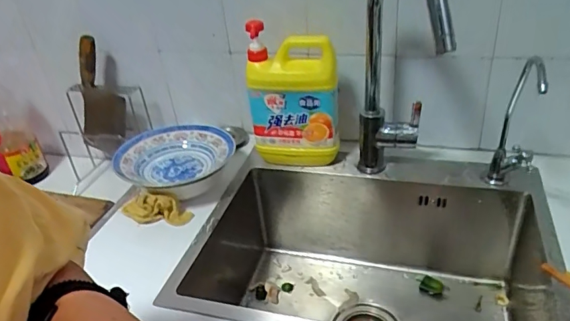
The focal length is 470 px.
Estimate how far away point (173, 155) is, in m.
0.76
